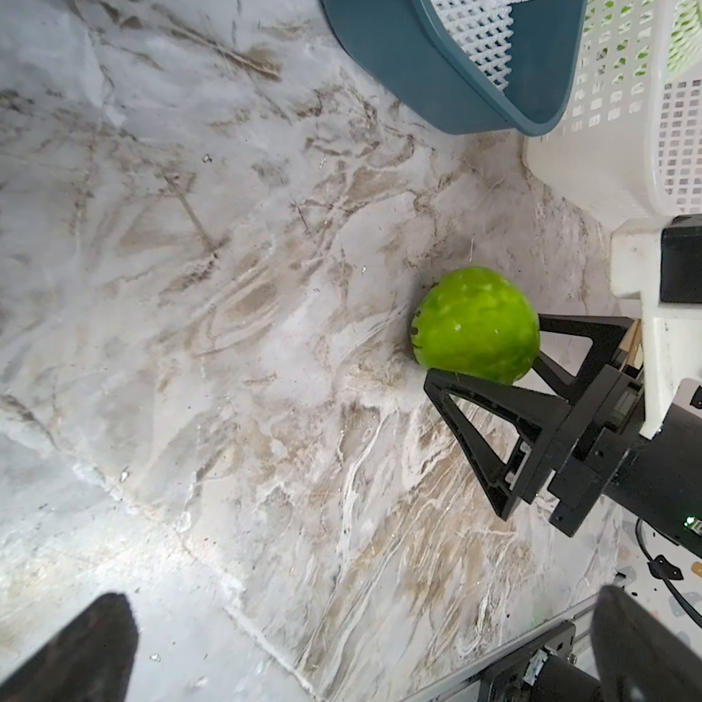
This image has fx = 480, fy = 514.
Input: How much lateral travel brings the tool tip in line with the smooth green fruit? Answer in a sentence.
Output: I need to move sideways to line up with the smooth green fruit, and the move is 6.0 cm to the right.
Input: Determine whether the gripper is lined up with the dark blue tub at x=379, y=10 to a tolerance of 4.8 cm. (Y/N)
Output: N.
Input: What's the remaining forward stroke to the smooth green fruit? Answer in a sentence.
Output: The forward offset of the smooth green fruit from the gripper's fingertips along the tool axis is 17.5 cm.
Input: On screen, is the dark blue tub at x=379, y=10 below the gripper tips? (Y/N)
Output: N.
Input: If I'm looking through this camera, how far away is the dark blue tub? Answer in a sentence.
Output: The z-distance from the camera to the dark blue tub is 20.8 cm.
